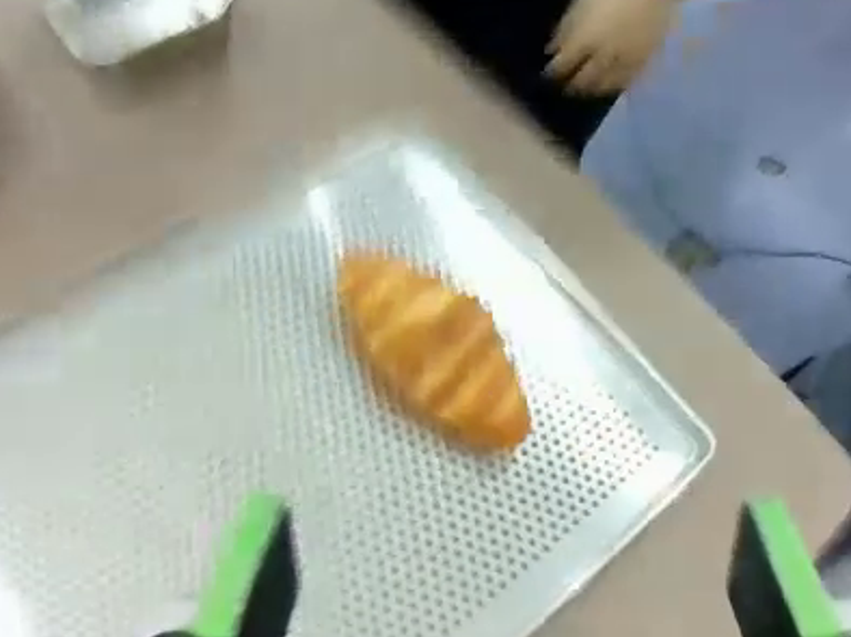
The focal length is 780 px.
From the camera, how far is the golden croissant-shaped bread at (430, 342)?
0.412 metres.
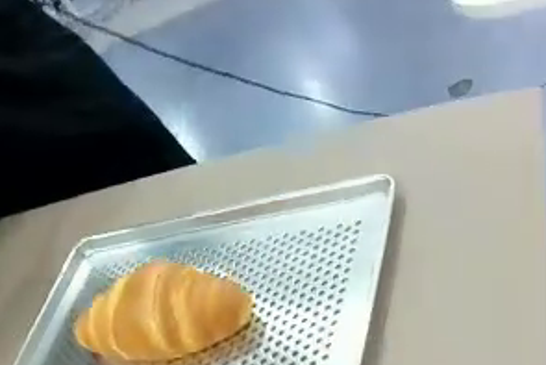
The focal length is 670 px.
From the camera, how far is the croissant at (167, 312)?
0.416 metres.
